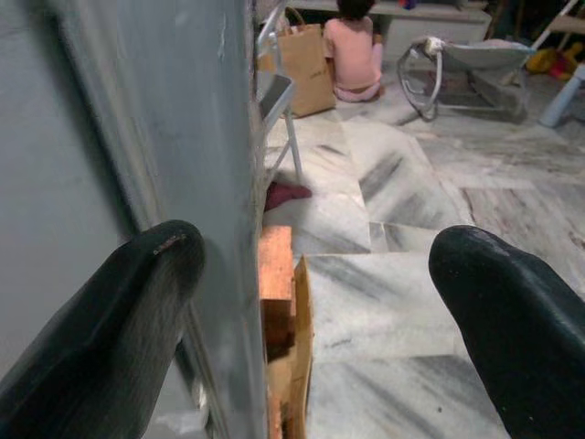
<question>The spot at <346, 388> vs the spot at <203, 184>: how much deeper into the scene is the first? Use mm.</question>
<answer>Around 690 mm deeper.</answer>
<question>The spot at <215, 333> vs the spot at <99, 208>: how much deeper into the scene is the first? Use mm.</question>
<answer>Around 60 mm deeper.</answer>
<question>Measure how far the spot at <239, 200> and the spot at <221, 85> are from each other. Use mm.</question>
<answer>Looks like 35 mm.</answer>
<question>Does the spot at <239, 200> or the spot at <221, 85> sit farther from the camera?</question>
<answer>Probably the spot at <239, 200>.</answer>
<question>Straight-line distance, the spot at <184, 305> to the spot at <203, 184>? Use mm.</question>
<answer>Straight line: 33 mm.</answer>
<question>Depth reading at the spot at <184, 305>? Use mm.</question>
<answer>Somewhere near 95 mm.</answer>
